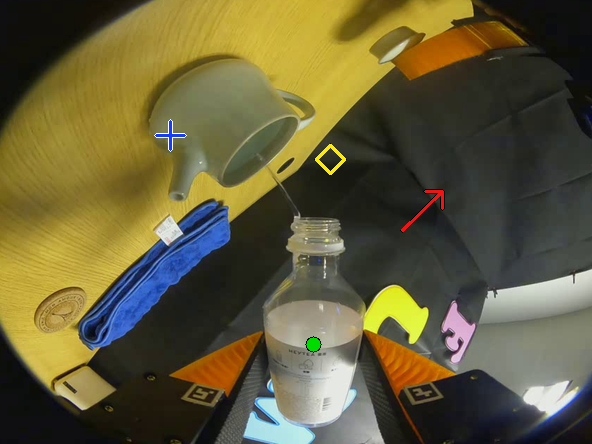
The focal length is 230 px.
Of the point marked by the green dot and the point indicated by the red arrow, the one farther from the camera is the point indicated by the red arrow.
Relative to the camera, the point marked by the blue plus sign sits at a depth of 10 centimeters.
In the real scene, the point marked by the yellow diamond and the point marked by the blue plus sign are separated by 61 centimeters, point to point.
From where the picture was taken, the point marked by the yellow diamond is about 66 centimeters away.
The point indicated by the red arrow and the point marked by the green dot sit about 82 centimeters from each other.
